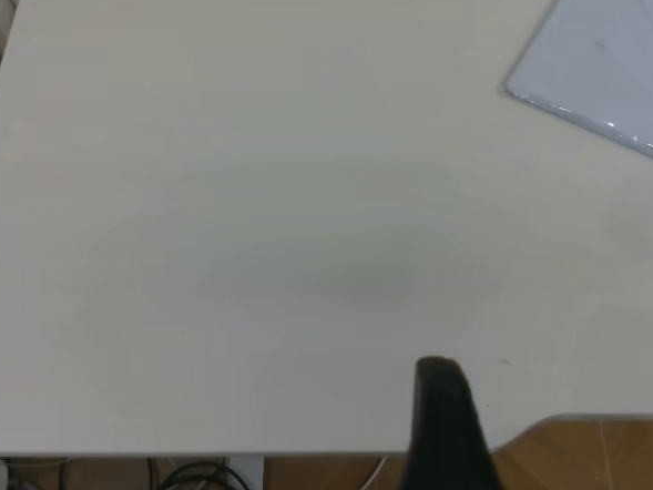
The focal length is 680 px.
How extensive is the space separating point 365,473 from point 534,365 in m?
0.942

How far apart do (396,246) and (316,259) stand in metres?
0.060

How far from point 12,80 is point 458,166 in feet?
1.265

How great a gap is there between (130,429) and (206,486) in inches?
38.43

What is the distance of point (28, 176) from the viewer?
0.544 meters

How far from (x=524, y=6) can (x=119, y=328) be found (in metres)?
0.438

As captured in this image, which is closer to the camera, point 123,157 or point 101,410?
point 101,410

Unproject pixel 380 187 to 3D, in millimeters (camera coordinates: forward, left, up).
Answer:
(525, -42, 44)

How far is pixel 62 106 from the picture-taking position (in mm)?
576

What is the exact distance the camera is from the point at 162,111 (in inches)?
22.43

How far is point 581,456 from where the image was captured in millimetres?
1303

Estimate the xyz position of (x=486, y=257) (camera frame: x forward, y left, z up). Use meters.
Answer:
(0.492, -0.116, -0.009)

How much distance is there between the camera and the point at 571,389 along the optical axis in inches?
17.38

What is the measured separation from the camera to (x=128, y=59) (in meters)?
0.597

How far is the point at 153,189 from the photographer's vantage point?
534mm

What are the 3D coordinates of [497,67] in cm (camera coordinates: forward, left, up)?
(57.5, -14.3, 15.0)

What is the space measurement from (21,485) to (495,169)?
4.124ft

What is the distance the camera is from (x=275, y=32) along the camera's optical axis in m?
0.605

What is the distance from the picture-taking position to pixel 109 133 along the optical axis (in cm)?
56.1

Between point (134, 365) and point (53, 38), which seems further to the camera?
point (53, 38)

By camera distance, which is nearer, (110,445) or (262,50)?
(110,445)
